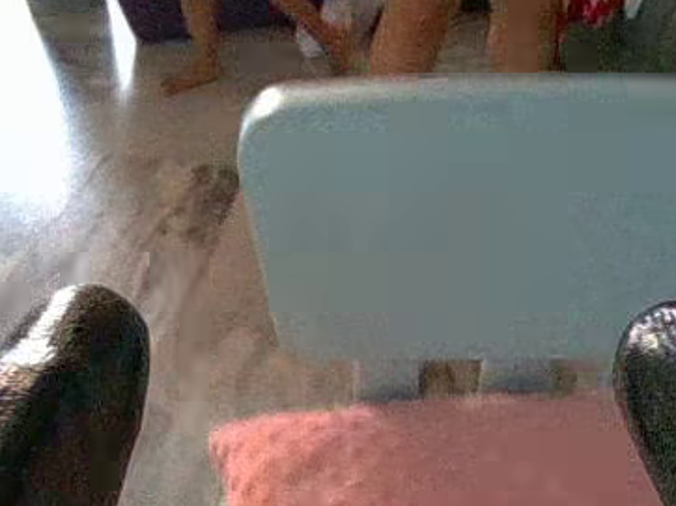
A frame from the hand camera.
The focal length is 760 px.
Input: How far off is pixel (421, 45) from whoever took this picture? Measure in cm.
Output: The camera sees pixel (421, 45) at a depth of 115.2 centimetres.
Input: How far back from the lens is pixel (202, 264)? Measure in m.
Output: Relative to the camera, pixel (202, 264) sits at a depth of 1.297 metres.
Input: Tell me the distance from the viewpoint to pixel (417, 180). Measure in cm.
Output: The distance between the lens and pixel (417, 180) is 44.1 centimetres.
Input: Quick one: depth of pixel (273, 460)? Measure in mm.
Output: Seen from the camera, pixel (273, 460) lies at a depth of 491 millimetres.
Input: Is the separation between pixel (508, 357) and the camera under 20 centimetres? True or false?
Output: False.
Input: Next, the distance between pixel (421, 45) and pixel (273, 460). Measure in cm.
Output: The distance from pixel (421, 45) to pixel (273, 460) is 81.3 centimetres.
